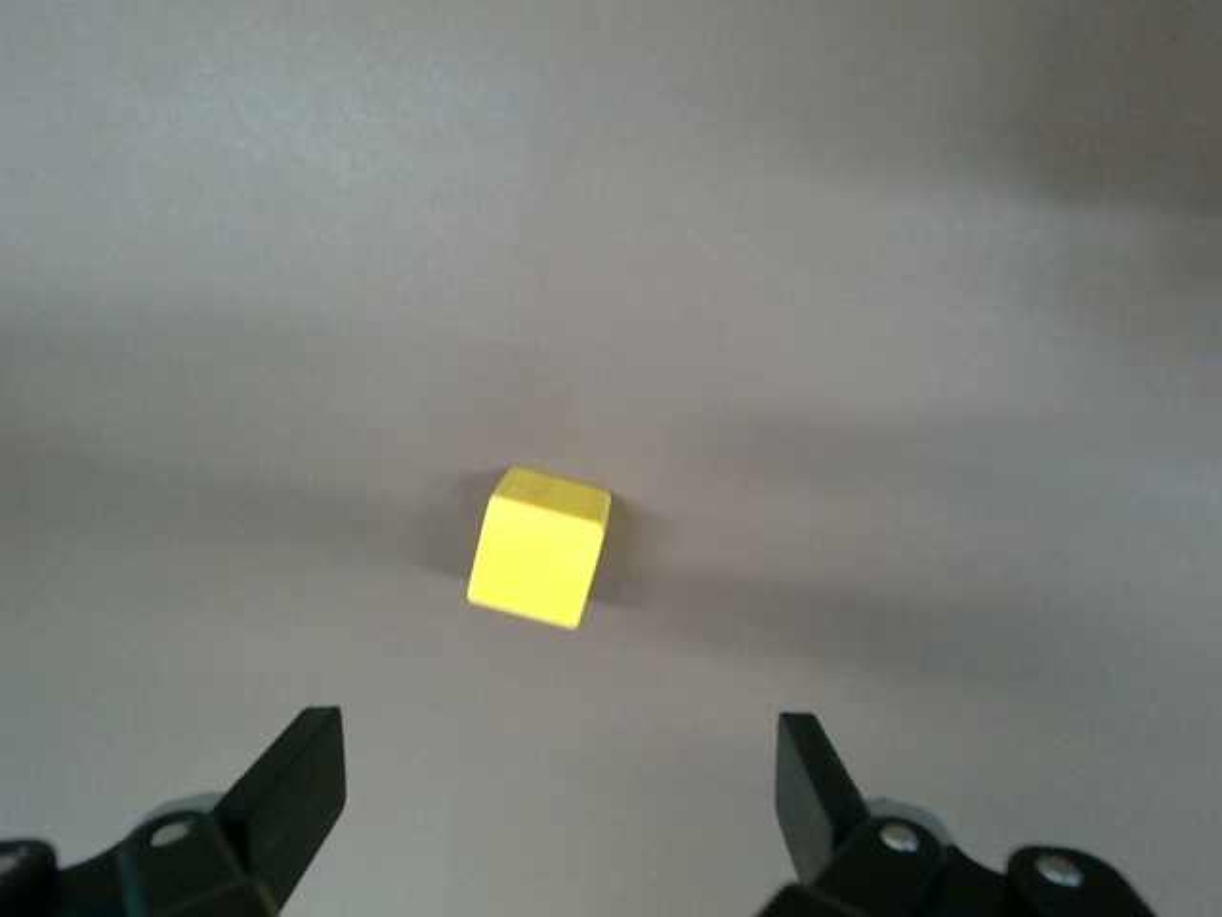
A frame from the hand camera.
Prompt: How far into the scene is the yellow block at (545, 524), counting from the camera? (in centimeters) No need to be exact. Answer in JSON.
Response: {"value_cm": 31}

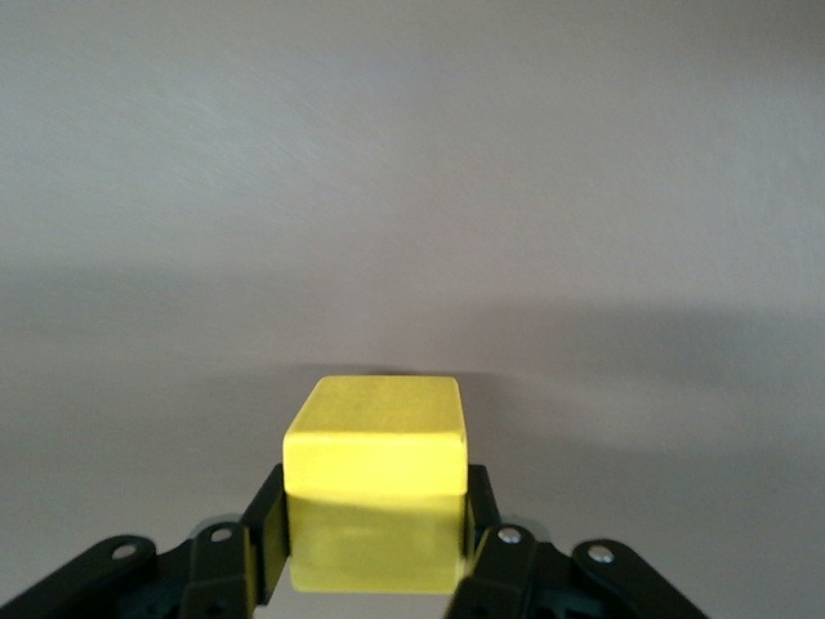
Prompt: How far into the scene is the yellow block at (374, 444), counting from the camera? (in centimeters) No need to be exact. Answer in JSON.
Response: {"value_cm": 13}

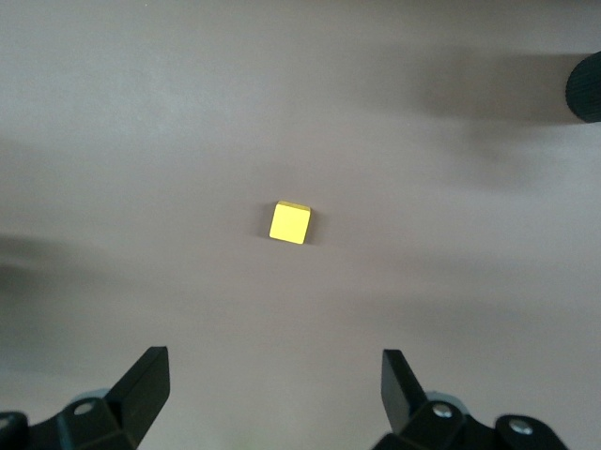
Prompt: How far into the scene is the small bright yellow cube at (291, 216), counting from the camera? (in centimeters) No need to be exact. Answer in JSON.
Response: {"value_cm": 52}

